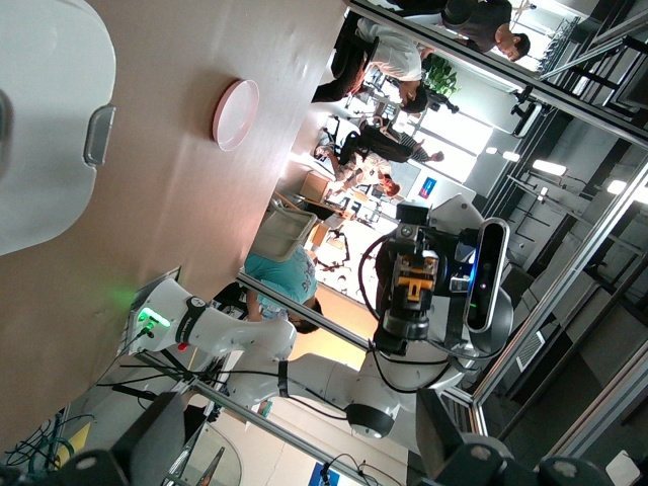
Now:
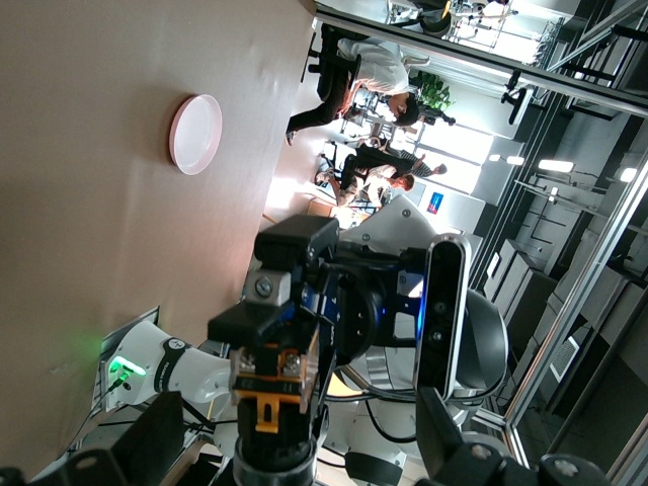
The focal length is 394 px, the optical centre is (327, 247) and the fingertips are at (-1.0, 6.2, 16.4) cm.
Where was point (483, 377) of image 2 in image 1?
[490, 343]
